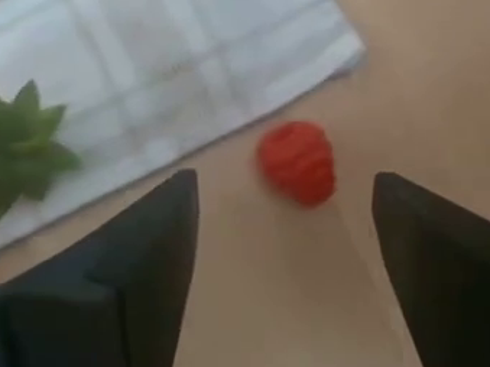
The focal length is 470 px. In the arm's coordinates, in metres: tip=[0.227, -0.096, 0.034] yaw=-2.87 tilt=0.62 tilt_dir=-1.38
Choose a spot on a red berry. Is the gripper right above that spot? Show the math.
Red berry: pixel (295, 162)
Going straight down, the gripper lands at: (263, 219)
Offset right in the picture ≈ 0.009 m
Offset up in the picture ≈ 0.016 m
Picture right, in the arm's axes = (cos(yaw), sin(yaw)) = (cos(-2.87), sin(-2.87)) = (-0.963, -0.268)
Picture up, in the arm's axes = (-sin(yaw), cos(yaw)) = (0.268, -0.963)
Move = offset right × picture right + offset up × picture up = 0.009 × (-0.963, -0.268) + 0.016 × (0.268, -0.963) = (-0.004, -0.018) m
New position = tip + move = (0.227, -0.096) + (-0.004, -0.018) = (0.223, -0.114) m
Length of the move = √((-0.004)² + (-0.018)²) = 0.018 m
Lined up (within 0.02 m)? 0.018 < 0.02, so yes
